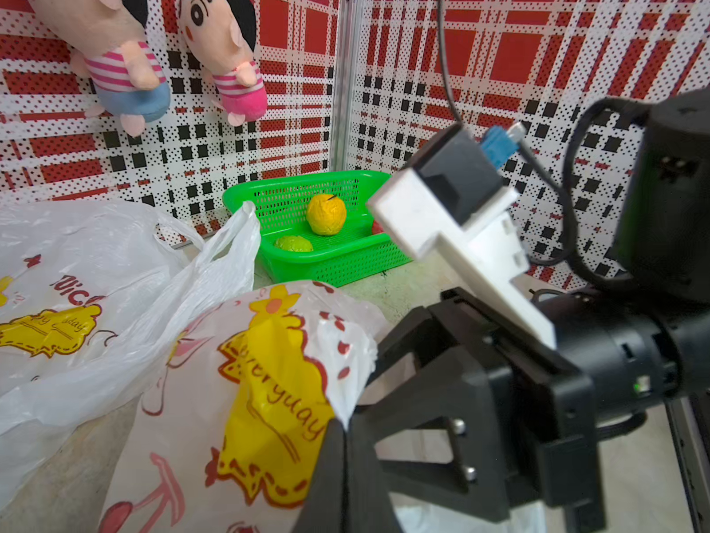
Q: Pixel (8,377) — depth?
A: 27.0 cm
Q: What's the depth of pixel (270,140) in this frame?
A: 66.0 cm
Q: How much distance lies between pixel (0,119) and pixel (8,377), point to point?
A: 28.1 cm
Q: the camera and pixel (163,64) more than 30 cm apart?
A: yes
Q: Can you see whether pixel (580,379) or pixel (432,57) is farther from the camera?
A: pixel (432,57)
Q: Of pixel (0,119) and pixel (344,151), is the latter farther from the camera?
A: yes
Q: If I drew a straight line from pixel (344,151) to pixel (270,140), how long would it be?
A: 23.0 cm
